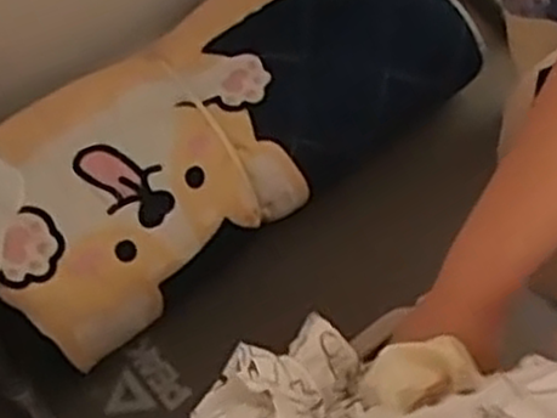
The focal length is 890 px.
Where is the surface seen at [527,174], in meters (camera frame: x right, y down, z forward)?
(0.137, -0.019, 0.479)

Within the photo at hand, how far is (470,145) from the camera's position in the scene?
3.481 ft

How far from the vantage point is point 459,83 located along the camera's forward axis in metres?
1.048

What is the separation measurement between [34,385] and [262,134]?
356 mm

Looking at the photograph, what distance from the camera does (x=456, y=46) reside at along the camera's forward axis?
1017 mm

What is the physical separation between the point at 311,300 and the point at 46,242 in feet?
1.033

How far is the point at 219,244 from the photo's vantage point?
101.4 centimetres

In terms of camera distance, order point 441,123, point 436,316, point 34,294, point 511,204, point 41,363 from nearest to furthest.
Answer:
point 511,204
point 436,316
point 34,294
point 41,363
point 441,123

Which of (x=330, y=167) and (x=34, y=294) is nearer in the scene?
(x=34, y=294)

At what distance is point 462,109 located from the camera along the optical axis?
1.059 meters

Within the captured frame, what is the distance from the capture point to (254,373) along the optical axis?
54.8 centimetres

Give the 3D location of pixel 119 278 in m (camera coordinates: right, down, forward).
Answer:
(-0.157, 0.069, 0.907)

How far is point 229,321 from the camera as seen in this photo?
102.5cm

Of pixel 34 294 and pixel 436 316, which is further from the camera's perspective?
pixel 34 294

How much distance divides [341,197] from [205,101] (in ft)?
0.691

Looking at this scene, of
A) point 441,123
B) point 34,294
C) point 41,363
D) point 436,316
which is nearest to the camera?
point 436,316

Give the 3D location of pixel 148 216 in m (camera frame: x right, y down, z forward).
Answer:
(-0.130, 0.008, 0.919)

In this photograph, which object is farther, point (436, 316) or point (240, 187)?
point (240, 187)

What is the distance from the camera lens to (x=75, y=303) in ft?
2.915

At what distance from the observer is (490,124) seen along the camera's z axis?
1056 mm

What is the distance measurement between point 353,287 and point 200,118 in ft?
0.900

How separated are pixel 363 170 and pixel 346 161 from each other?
1.63 inches

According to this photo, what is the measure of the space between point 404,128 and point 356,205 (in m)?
0.110
